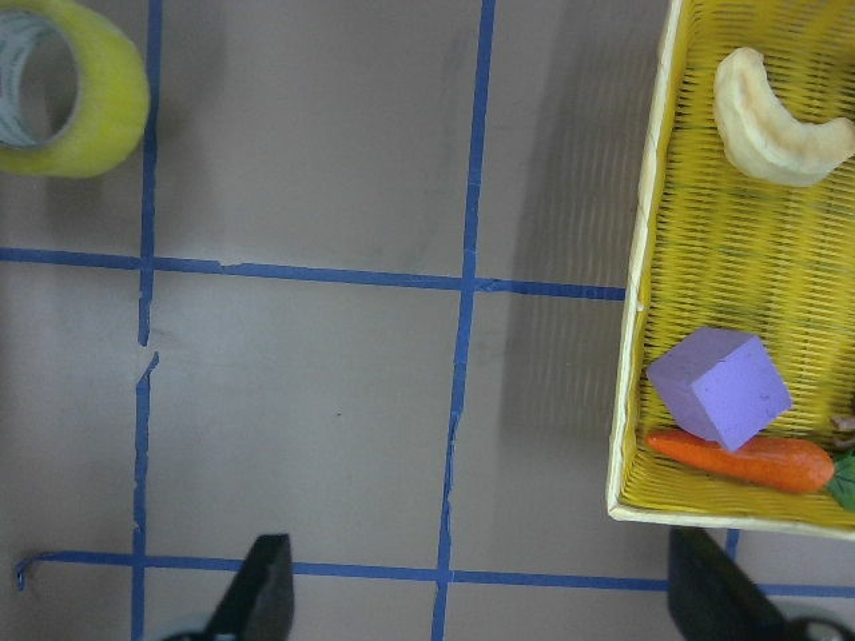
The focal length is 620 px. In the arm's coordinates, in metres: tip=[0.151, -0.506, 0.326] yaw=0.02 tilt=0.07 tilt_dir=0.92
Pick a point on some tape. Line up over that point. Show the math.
Tape: at (102, 130)
Going straight down, the gripper lands at: (430, 378)
Error right in the image ~ -0.203 m
Error up in the image ~ 0.172 m
Image right, in the arm's axes = (cos(yaw), sin(yaw)) = (cos(0.02), sin(0.02)) = (1.000, 0.020)
Image up, in the arm's axes = (-sin(yaw), cos(yaw)) = (-0.020, 1.000)
Move = error right * image right + error up * image up = -0.203 * (1.000, 0.020) + 0.172 * (-0.020, 1.000) = (-0.206, 0.168) m
Goal = tip + move = (0.151, -0.506) + (-0.206, 0.168) = (-0.055, -0.338) m
Distance to move = sqrt((-0.206)**2 + 0.168**2) = 0.266 m
Lined up before moving (within 0.02 m)? 0.266 >= 0.02, so no
